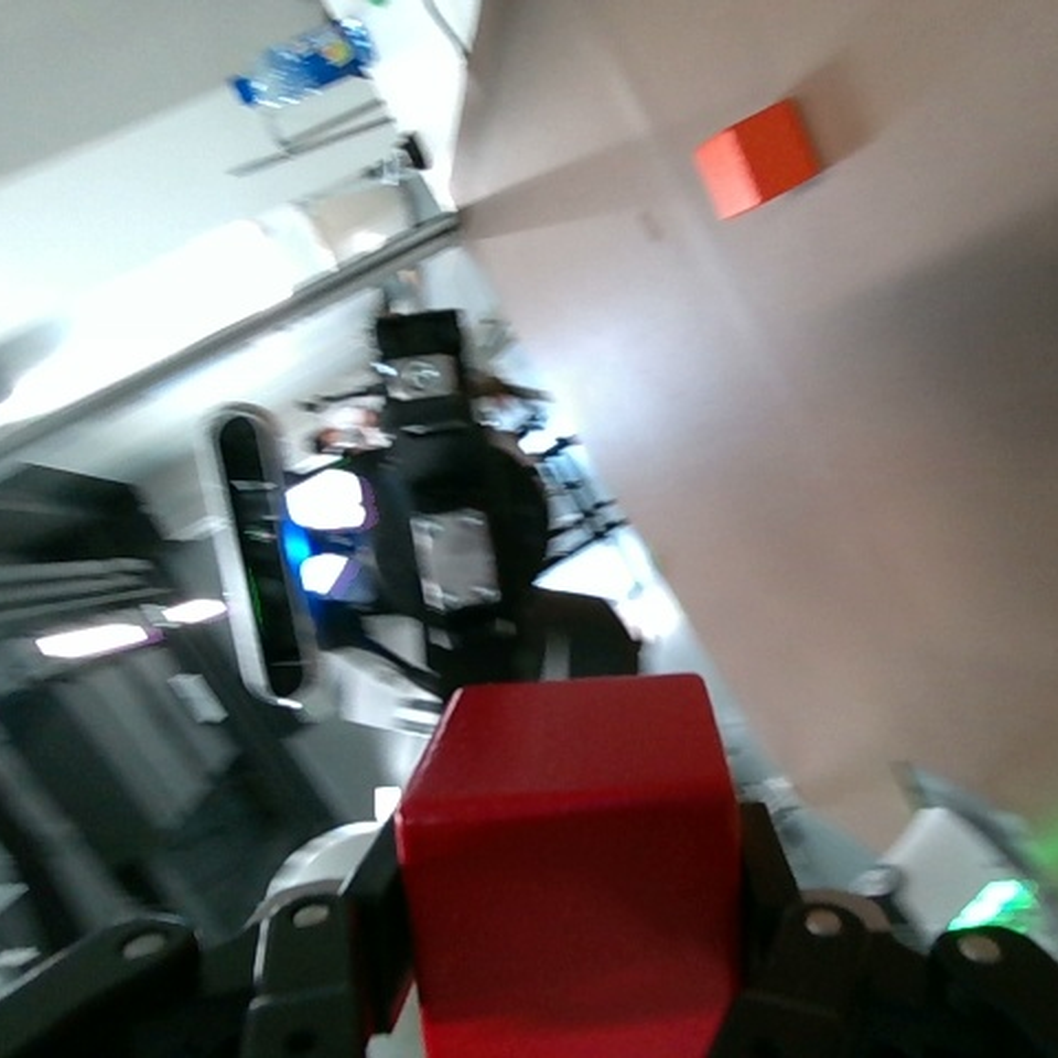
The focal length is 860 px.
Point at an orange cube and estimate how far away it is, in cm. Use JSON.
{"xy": [759, 162], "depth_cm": 52.4}
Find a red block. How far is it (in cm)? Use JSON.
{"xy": [565, 862], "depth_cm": 12.5}
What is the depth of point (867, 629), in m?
0.84
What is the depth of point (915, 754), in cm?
90.9
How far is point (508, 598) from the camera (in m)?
0.28
